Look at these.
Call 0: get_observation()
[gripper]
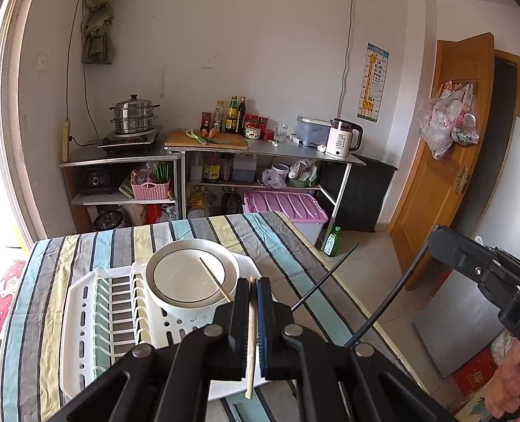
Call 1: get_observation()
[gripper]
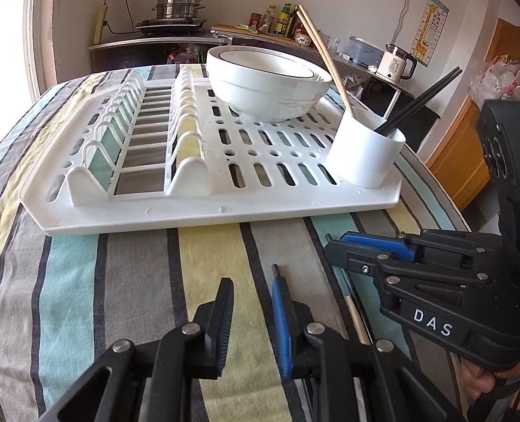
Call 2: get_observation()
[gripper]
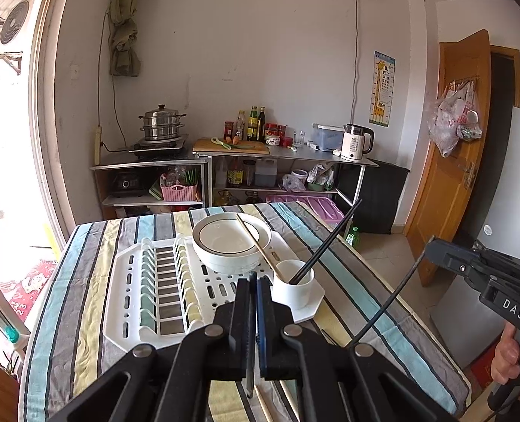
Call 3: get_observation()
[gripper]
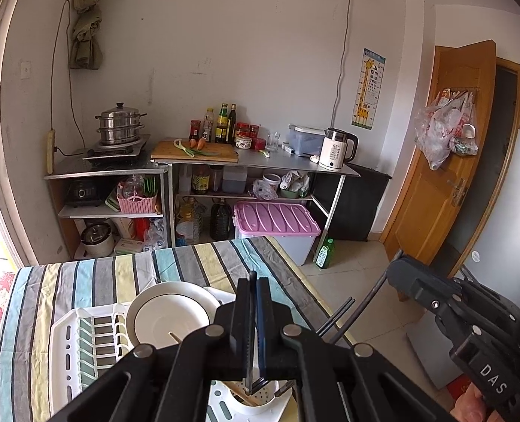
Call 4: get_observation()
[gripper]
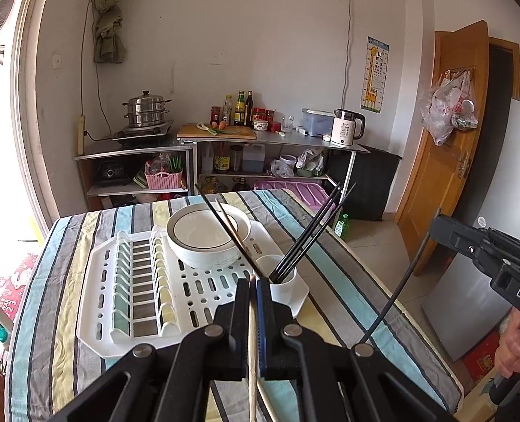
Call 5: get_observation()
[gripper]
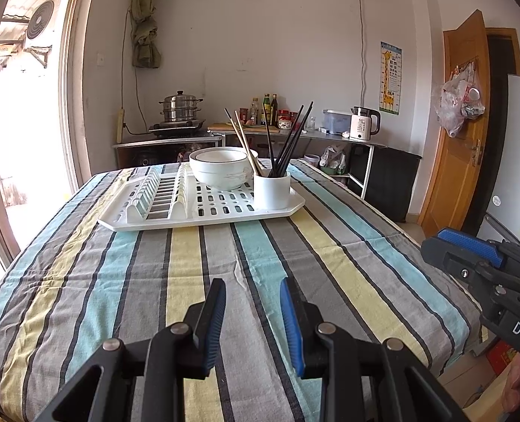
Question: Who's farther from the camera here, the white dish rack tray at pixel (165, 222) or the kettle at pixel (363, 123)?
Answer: The kettle.

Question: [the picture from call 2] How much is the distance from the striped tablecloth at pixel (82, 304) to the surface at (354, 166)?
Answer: About 179.2 centimetres.

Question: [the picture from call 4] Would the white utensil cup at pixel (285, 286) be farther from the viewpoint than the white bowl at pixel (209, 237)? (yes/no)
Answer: No.

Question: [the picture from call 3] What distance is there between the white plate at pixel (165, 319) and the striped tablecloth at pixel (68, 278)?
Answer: About 29.2 centimetres.

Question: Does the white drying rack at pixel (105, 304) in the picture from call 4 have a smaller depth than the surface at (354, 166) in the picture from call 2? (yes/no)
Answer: Yes.

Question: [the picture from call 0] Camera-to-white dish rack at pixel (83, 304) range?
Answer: About 30.4 centimetres.

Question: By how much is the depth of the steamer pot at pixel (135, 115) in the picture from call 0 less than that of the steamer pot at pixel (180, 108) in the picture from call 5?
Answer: 29.9 centimetres.

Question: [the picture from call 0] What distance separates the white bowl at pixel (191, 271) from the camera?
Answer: About 37.4 centimetres.

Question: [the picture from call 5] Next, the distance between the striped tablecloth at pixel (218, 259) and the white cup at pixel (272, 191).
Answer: About 16.2 centimetres.

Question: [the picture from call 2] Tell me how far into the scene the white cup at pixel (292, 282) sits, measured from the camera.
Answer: About 37.6 centimetres.

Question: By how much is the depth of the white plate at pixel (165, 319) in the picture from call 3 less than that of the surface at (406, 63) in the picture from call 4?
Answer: 113.2 centimetres.

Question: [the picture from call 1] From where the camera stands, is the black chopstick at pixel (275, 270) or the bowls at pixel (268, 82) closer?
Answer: The black chopstick.

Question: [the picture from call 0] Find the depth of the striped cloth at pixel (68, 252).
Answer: About 40.3 centimetres.

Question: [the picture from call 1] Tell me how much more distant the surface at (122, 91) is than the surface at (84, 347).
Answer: About 13.3 centimetres.

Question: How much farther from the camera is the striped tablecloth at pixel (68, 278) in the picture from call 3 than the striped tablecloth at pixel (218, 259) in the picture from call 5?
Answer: 7.2 centimetres.

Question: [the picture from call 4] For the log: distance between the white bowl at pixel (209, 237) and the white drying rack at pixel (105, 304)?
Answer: About 22.7 centimetres.

